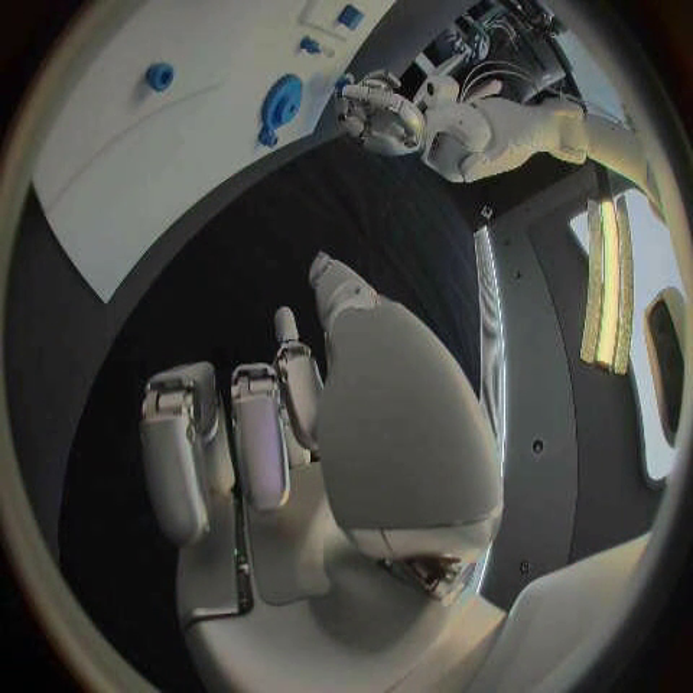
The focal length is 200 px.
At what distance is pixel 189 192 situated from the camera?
0.457ft

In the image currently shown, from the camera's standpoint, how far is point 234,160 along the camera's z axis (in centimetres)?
17.1
